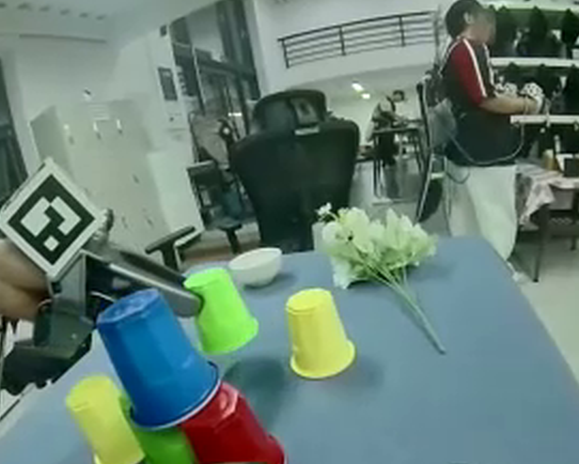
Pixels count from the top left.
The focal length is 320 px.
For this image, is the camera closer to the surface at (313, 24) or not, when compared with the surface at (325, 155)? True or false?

False

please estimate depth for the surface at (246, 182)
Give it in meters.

The surface at (246, 182) sits 1.21 metres from the camera.

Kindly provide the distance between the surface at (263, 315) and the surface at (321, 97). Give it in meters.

In the real scene, the surface at (263, 315) and the surface at (321, 97) are separated by 0.99 metres, point to point.

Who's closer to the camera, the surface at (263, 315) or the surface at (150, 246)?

Looking at the surface at (263, 315) and the surface at (150, 246), the camera sits closer to the surface at (263, 315).

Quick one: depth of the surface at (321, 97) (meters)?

The camera is separated from the surface at (321, 97) by 1.23 metres.

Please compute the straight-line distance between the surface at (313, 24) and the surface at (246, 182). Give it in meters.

Going straight from the surface at (313, 24) to the surface at (246, 182) covers 5.18 metres.

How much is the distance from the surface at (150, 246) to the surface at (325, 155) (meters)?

The distance separating the surface at (150, 246) and the surface at (325, 155) is roughly 0.88 metres.

